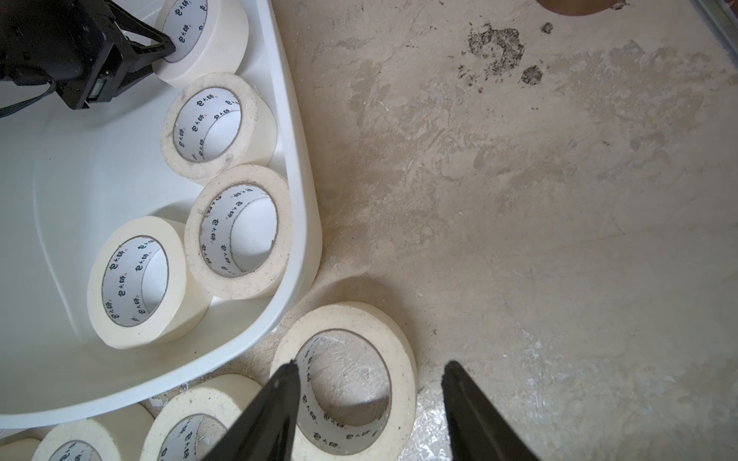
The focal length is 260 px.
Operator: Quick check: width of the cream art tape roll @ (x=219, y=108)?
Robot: 0.12m.
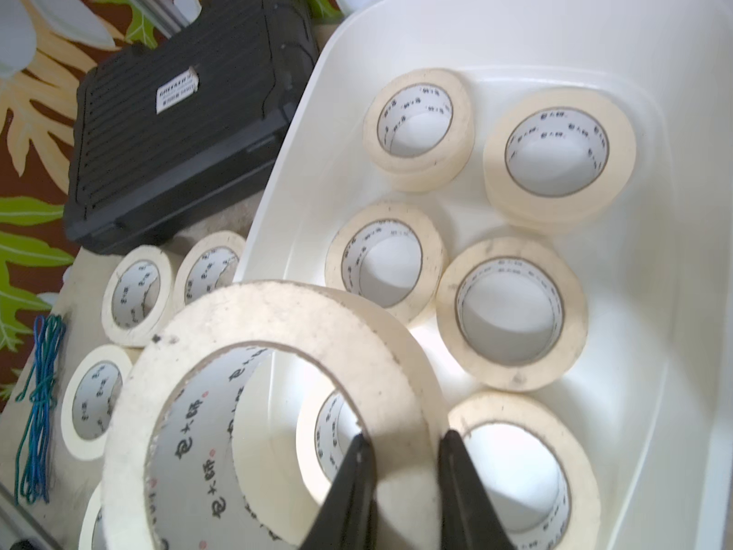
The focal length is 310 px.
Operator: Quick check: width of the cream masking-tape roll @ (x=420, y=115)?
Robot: 0.11m.
